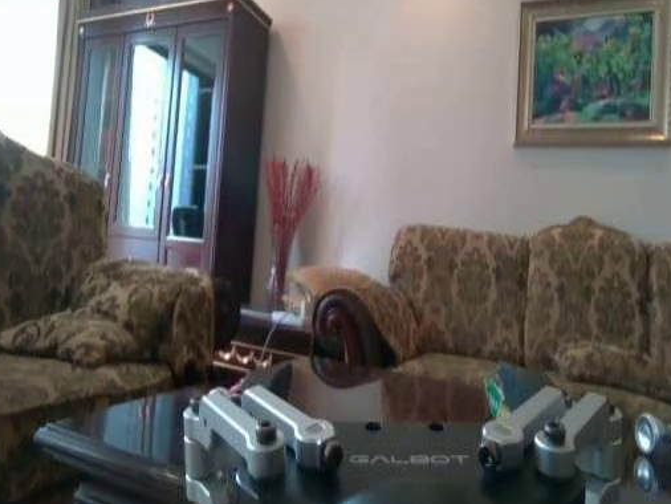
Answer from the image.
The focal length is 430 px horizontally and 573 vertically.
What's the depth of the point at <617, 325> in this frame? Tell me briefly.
The depth of the point at <617, 325> is 1.85 meters.
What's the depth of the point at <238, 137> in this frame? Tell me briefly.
The depth of the point at <238, 137> is 2.97 meters.
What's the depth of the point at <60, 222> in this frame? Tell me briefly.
The depth of the point at <60, 222> is 1.70 meters.
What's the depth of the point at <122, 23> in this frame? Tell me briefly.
The depth of the point at <122, 23> is 3.26 meters.
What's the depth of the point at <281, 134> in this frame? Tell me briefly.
The depth of the point at <281, 134> is 3.11 meters.
